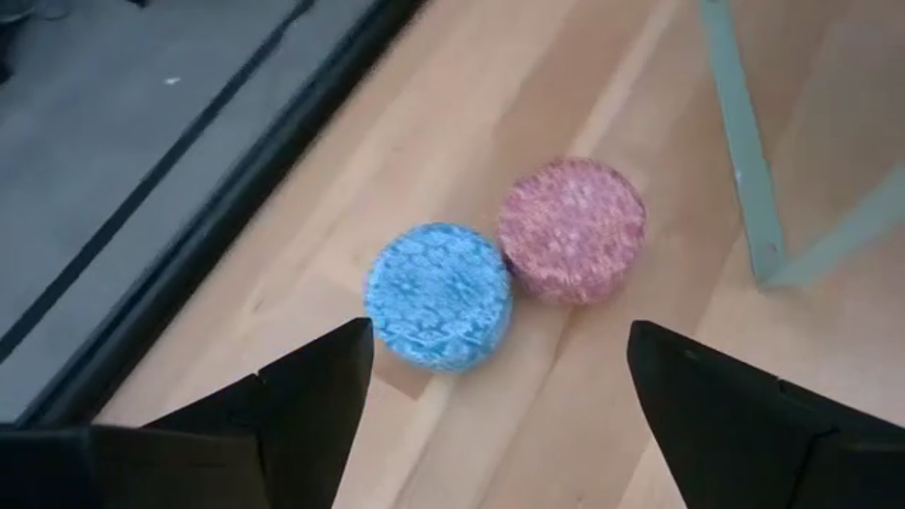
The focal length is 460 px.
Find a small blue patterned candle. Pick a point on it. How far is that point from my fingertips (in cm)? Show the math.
Where the fingertips would meet: pixel (498, 339), depth ≈ 11.0 cm
Small blue patterned candle: pixel (439, 297), depth ≈ 19.1 cm
Forward = object depth - fingertip depth = 19.1 - 11.0 = 8.1 cm
Right of the fingertips ≈ -1.7 cm
Down from the fingertips ≈ -0.3 cm
Straight-line distance = √(forward² + right² + down²) = √(8.1² + (-1.7)² + (-0.3)²) = 8.3 cm
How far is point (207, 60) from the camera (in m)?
1.686
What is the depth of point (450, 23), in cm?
31.0
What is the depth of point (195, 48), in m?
1.725
